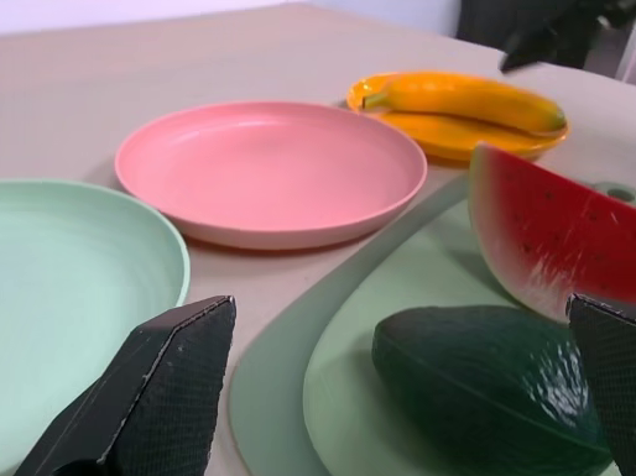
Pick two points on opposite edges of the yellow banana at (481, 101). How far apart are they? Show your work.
Actual size ≈ 15.8 cm
Edges: (383, 87), (563, 114)
Size in the image = √((563 − 383)² + (114 − 87)²) = 182 px
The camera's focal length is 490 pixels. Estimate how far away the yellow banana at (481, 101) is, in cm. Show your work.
Distance from the camera = focal length × actual size / size in the image = 490 × 15.8 / 182 = 42.5 cm
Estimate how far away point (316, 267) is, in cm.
25.2
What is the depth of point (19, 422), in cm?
16.5
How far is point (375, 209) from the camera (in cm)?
29.7
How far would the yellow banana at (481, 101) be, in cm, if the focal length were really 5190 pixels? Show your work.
Distance from the camera = focal length × actual size / size in the image = 5190 × 15.8 / 182 = 450.6 cm
